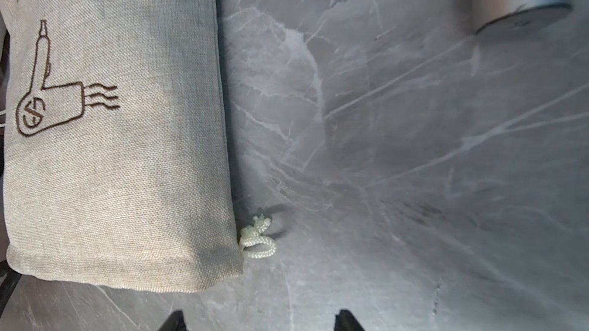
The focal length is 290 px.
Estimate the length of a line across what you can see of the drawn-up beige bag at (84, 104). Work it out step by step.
True span ≈ 13.1 cm
Endpoints: (7, 110), (221, 95)
Span in the image = sqrt((221 - 7)^2 + (110 - 95)^2) = 215 px
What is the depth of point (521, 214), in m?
0.109
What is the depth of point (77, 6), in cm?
15.9
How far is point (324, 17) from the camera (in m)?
0.149
